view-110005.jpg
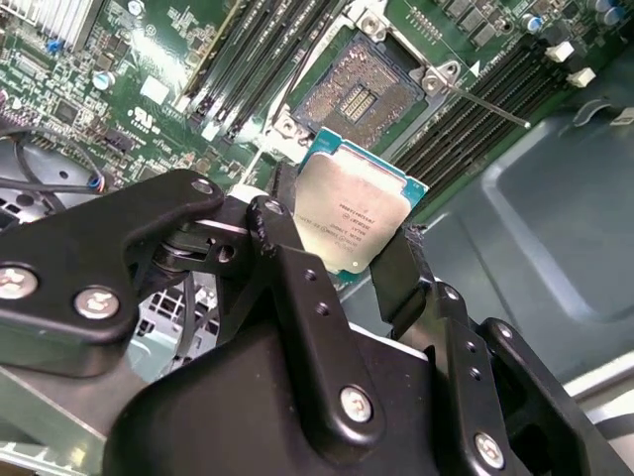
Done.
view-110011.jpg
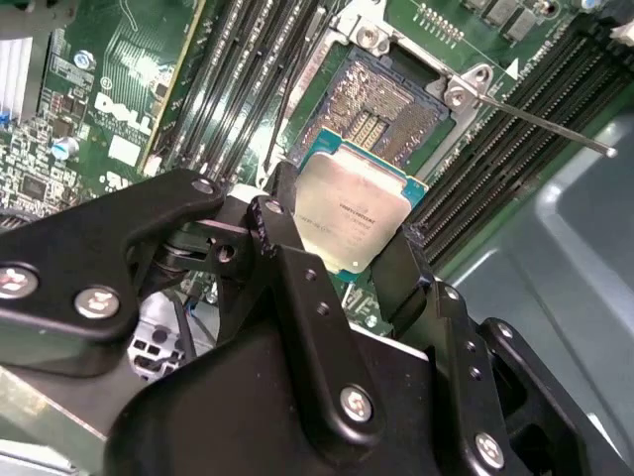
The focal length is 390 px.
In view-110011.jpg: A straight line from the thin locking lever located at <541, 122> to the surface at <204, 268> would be 0.12 m long.
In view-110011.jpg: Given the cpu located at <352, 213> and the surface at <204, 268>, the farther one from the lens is the cpu located at <352, 213>.
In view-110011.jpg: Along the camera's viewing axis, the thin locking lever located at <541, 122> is 0.13 m out.
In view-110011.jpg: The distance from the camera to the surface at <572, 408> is 0.09 m.
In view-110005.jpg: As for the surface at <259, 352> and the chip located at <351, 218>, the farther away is the chip located at <351, 218>.
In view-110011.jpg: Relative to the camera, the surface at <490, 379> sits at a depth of 0.09 m.
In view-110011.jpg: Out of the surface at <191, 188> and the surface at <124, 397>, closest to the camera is the surface at <124, 397>.
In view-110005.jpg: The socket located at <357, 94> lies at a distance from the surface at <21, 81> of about 0.19 m.
